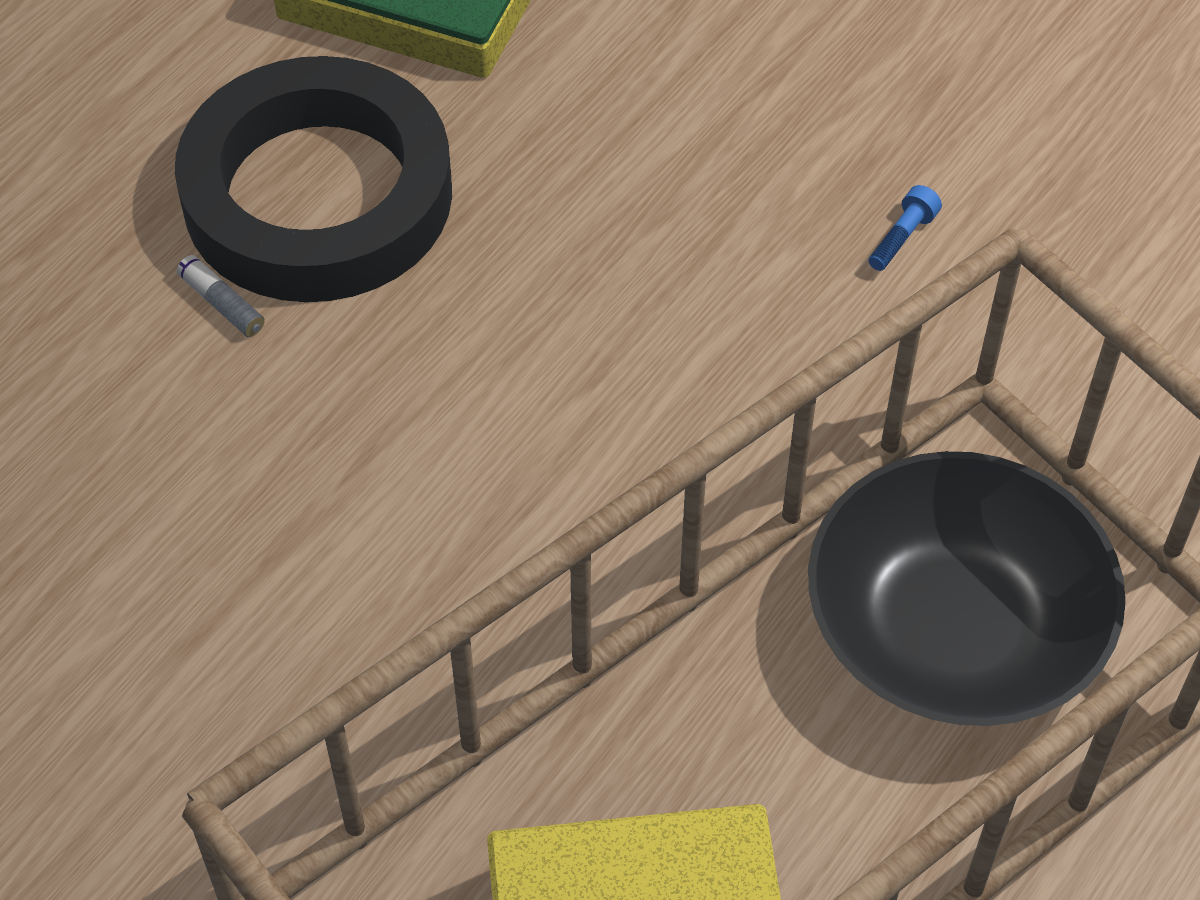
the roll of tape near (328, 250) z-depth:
0.92m
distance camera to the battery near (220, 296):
0.93m
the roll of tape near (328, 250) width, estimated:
0.11m
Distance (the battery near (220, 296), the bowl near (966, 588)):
0.32m
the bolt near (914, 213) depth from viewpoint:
0.95m
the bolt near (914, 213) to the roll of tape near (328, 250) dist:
0.24m
